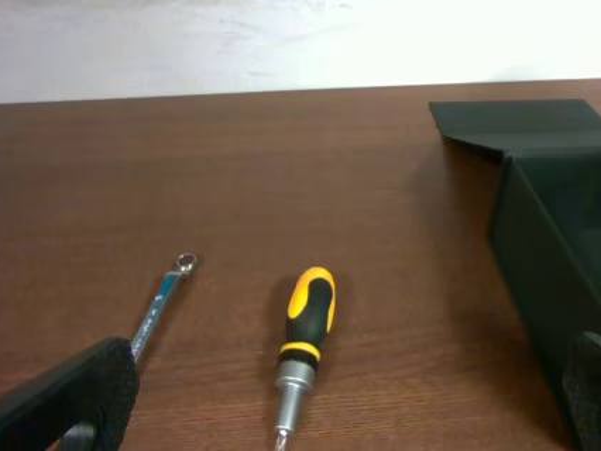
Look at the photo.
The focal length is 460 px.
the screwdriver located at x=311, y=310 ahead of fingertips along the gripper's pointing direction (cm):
15.7
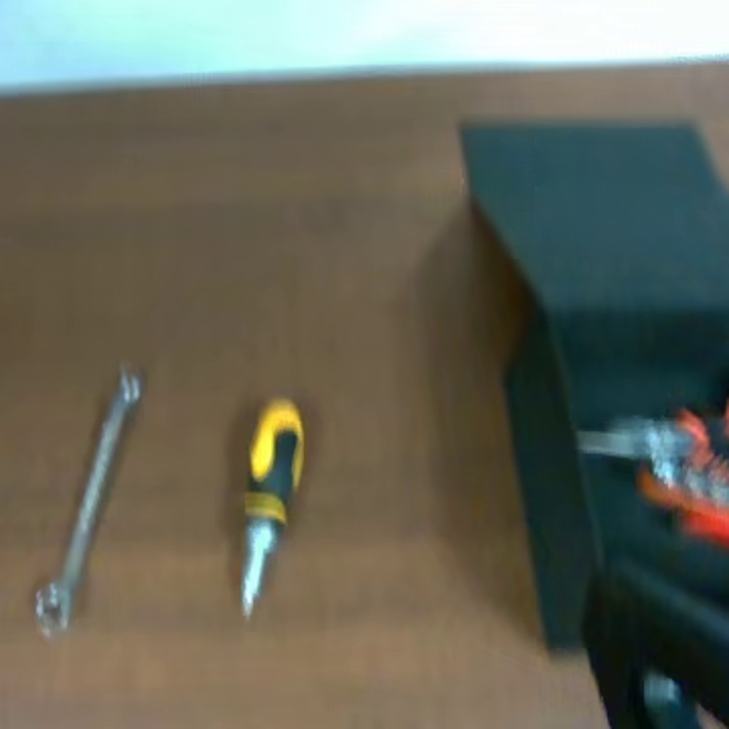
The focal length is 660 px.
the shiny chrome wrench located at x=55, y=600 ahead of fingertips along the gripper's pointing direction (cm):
20.5
